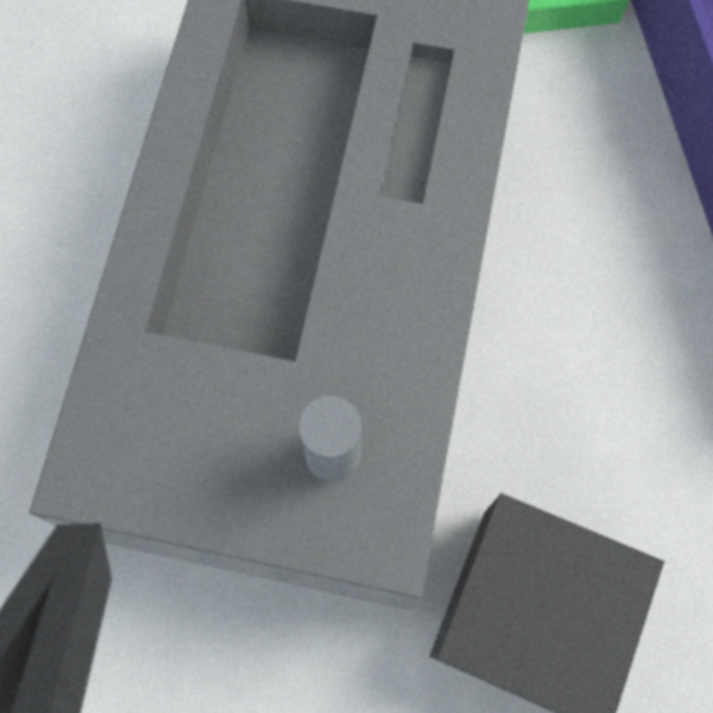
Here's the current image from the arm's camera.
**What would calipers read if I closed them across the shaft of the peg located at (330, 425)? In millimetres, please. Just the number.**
12

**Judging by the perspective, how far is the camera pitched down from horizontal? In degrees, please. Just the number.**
73

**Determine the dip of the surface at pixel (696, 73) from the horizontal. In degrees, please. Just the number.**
90

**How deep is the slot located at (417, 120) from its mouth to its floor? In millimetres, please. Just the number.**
6

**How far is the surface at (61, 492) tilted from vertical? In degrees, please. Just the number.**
90

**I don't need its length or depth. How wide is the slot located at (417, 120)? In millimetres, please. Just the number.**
11

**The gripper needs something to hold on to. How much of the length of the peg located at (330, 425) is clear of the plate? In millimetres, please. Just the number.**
28

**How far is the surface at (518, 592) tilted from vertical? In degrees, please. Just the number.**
90

